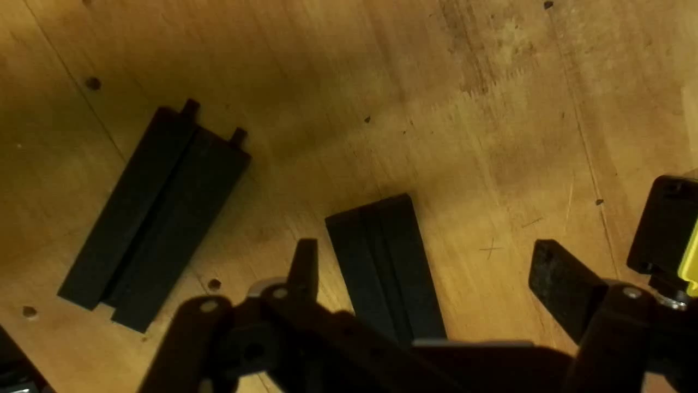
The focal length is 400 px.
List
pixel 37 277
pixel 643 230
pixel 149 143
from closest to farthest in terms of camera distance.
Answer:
pixel 149 143
pixel 37 277
pixel 643 230

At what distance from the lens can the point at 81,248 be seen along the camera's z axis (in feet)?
0.92

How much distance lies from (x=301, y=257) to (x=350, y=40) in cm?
17.8

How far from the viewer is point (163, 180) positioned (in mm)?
263

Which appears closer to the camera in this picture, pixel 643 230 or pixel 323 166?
pixel 323 166

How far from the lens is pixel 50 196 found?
0.27 m

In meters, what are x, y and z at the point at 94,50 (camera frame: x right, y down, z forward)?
(-0.160, -0.092, 0.249)

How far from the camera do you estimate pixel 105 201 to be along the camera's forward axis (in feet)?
0.90

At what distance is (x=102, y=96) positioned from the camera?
25.7 centimetres

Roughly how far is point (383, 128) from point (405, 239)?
0.08 metres

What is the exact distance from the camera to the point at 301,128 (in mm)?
276

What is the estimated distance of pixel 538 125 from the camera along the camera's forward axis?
0.957ft

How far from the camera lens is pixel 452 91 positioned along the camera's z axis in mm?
279

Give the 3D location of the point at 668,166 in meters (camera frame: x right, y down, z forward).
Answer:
(0.246, -0.025, 0.310)

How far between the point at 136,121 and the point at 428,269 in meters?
0.23

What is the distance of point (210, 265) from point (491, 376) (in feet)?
0.82

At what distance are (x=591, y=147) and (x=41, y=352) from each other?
1.437ft

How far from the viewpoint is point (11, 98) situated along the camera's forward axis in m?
0.25

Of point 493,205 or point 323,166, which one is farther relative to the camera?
point 493,205

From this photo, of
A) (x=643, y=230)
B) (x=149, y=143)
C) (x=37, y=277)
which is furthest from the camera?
(x=643, y=230)

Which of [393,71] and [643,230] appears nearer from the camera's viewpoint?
[393,71]

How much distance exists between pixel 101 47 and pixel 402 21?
191 millimetres

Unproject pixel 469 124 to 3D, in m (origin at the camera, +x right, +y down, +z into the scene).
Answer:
(0.085, -0.053, 0.287)
